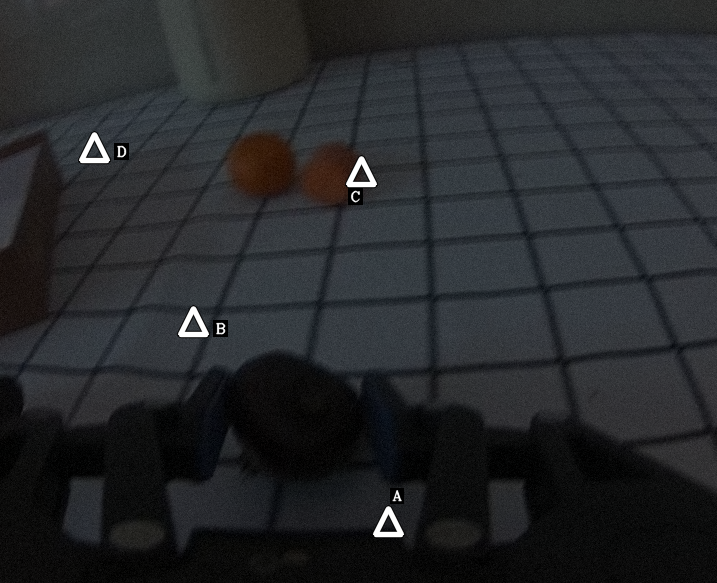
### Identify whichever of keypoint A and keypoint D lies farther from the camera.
keypoint D

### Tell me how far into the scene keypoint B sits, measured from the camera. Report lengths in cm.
22.7cm

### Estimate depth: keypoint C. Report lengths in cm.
29.2cm

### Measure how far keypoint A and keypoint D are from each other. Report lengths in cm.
43.9cm

